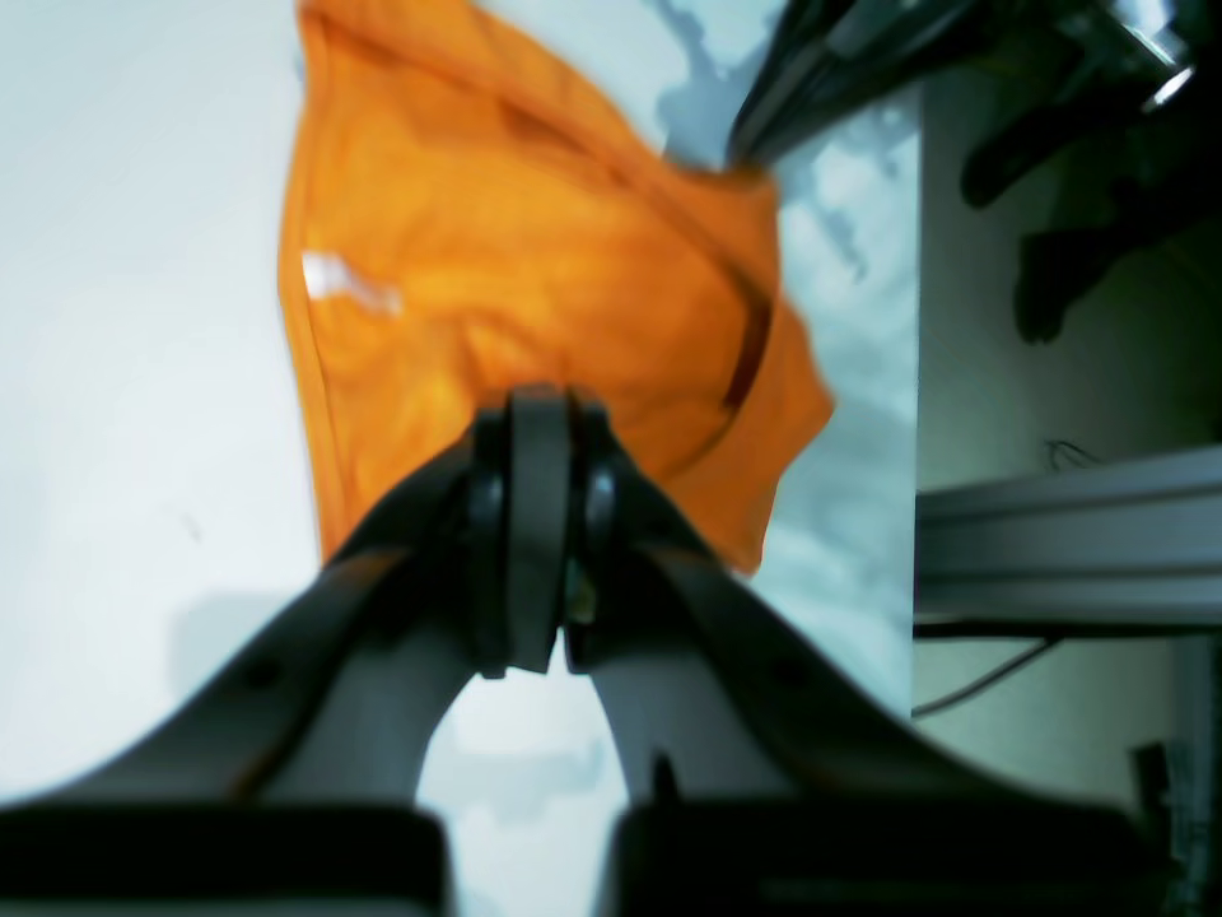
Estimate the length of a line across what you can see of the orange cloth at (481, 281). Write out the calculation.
Physical size ≈ 19.9 cm
Opposite edges: (278, 275), (781, 292)
Apparent size = √((781 - 278)² + (292 - 275)²) = 503 px
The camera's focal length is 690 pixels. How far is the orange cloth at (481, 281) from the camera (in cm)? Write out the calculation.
Depth = focal length · physical size / apparent size = 690 · 19.9 / 503 = 27.3 cm
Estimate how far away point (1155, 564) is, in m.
0.27
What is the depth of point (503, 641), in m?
0.11
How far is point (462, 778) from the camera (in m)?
0.23
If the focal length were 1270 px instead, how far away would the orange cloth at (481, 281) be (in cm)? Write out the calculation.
Depth = focal length · physical size / apparent size = 1270 · 19.9 / 503 = 50.2 cm
